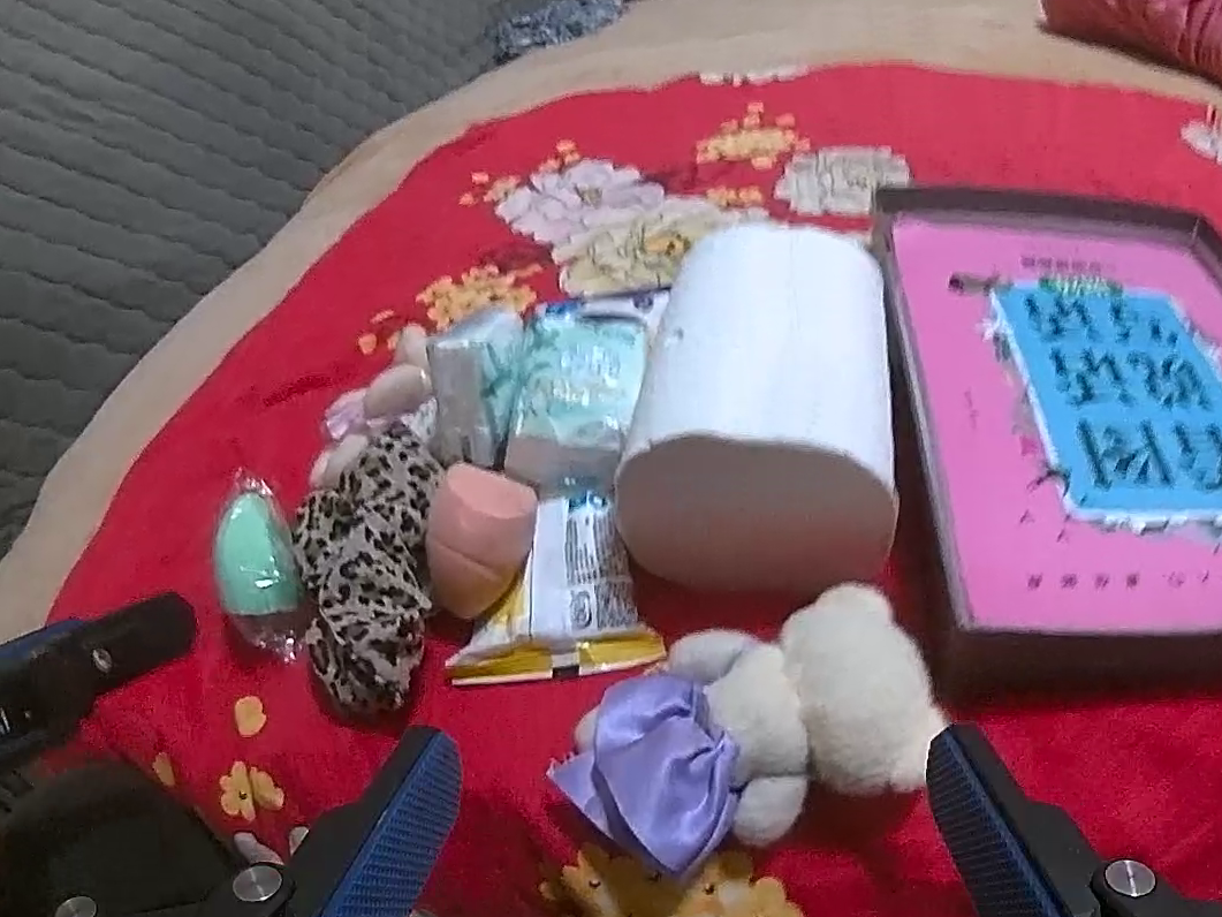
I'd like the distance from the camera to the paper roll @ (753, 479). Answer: about 8.2 inches
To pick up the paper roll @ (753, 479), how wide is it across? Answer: about 3.1 inches
